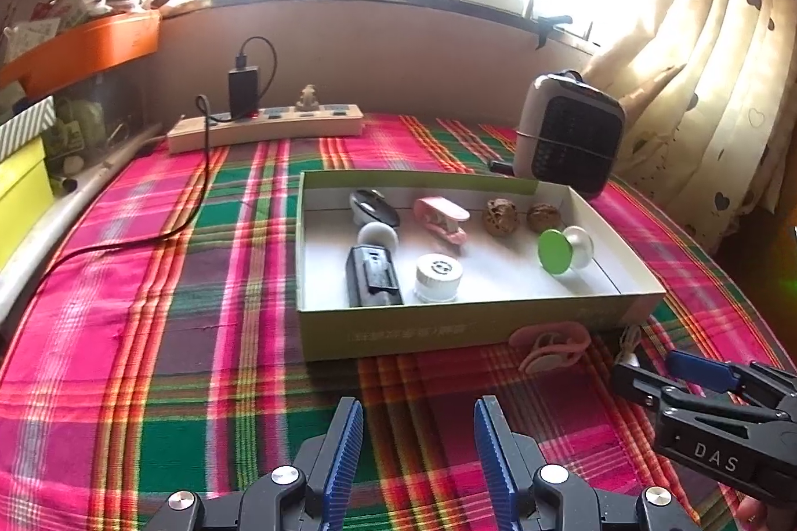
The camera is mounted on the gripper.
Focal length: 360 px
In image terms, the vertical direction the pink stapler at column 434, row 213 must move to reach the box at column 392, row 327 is down.
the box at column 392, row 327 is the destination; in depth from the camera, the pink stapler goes closer
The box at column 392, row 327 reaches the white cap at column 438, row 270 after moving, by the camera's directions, 2.3 cm to the right, 3.1 cm up and 3.8 cm forward.
